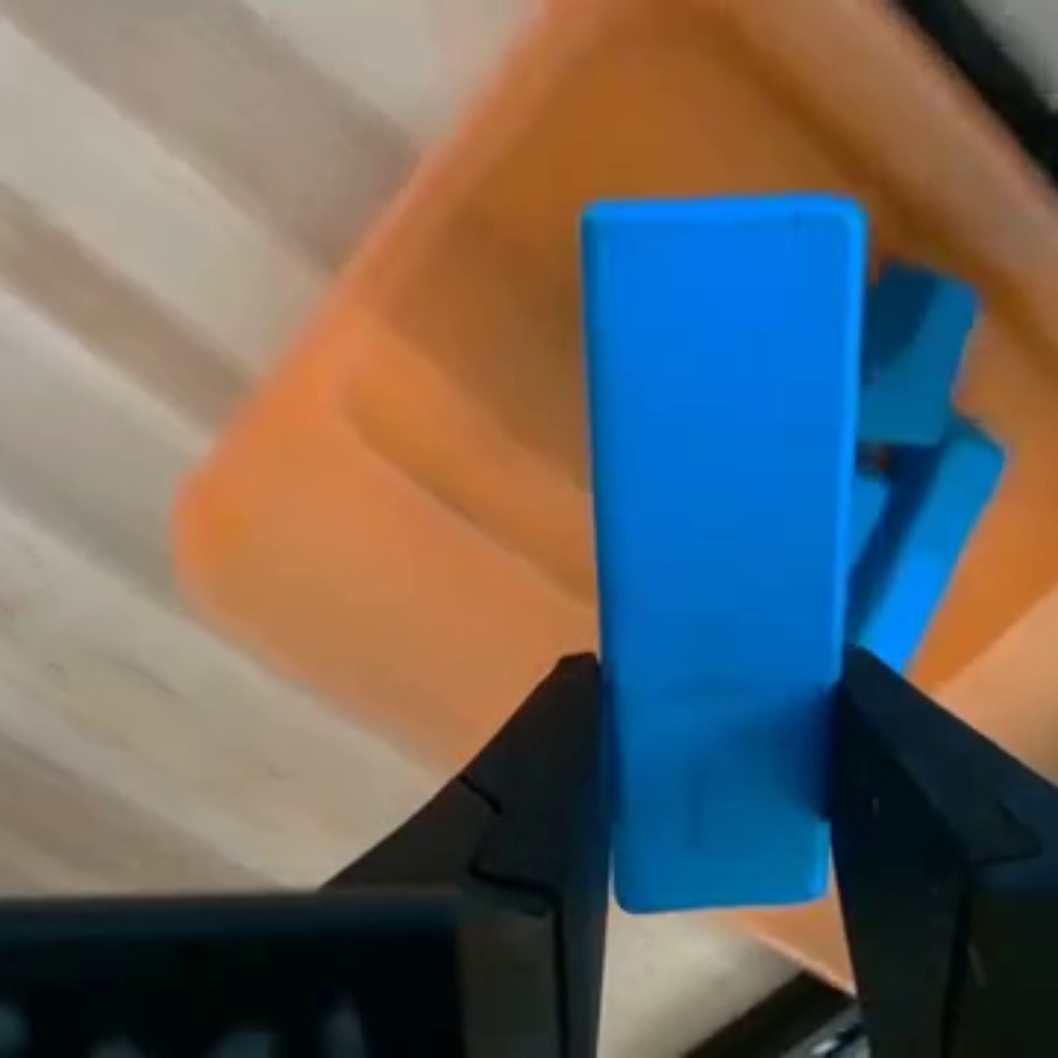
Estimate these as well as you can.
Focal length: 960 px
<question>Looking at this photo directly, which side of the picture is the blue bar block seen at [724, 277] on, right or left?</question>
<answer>right</answer>
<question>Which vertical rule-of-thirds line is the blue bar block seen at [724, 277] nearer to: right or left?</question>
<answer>right</answer>
